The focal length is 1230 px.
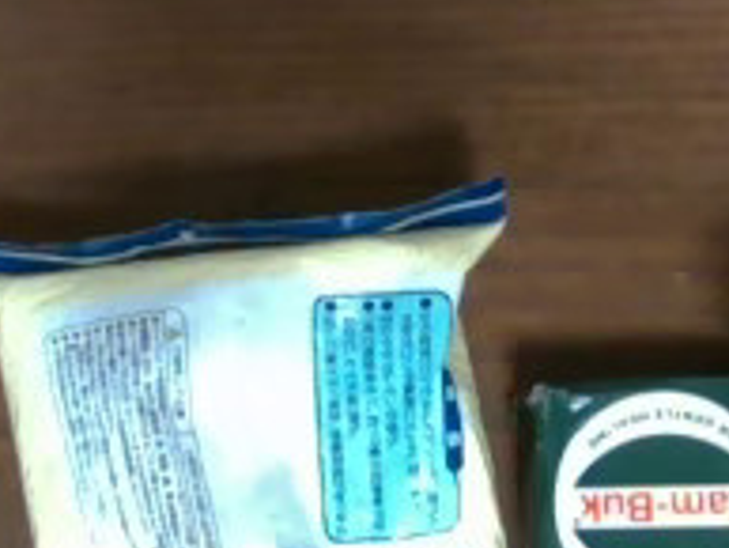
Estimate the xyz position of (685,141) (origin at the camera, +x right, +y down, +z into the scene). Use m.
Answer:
(0.086, -0.035, 0.346)

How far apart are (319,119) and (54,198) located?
0.246 ft

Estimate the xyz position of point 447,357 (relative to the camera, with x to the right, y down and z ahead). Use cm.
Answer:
(1.9, 2.0, 29.4)

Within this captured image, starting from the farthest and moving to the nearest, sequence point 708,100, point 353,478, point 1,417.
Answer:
point 708,100 > point 1,417 > point 353,478

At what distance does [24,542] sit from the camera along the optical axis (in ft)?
1.02

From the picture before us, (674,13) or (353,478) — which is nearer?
(353,478)

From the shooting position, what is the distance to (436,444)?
29.2 cm

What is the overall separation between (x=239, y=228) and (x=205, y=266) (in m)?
0.01

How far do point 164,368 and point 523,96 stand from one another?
0.13 metres

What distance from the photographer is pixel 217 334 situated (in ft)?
0.94

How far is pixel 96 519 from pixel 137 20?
5.58 inches

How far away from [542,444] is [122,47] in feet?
0.51

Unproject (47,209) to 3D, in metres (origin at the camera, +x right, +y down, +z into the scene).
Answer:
(-0.086, -0.017, 0.331)

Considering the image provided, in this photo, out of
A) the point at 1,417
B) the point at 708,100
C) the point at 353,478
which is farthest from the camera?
the point at 708,100

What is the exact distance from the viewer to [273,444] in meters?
0.29

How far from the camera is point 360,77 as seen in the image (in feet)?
1.13

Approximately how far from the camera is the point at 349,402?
0.955ft

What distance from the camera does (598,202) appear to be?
34.1 cm

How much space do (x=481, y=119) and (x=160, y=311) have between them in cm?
11.0

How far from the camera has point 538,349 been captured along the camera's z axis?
33.1cm

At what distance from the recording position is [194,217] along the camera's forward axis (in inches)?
13.11

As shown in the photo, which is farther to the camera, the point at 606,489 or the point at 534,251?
the point at 534,251

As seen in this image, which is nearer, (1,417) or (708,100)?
(1,417)
